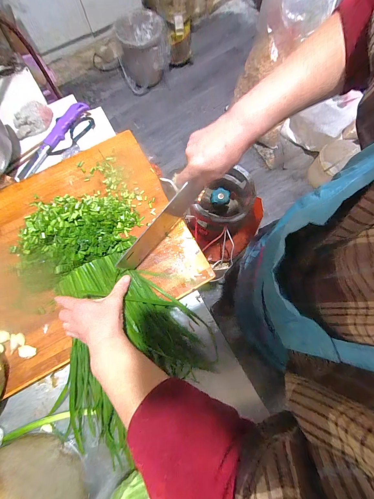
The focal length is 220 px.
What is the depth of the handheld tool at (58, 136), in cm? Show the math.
Edges: (15, 178), (89, 109)
True size across the view ≈ 29.9 cm
Size in the image = √((89 - 15)² + (178 - 109)²) = 101 px
Distance from the camera = focal length · true size / size in the image = 220 · 29.9 / 101 = 65.1 cm
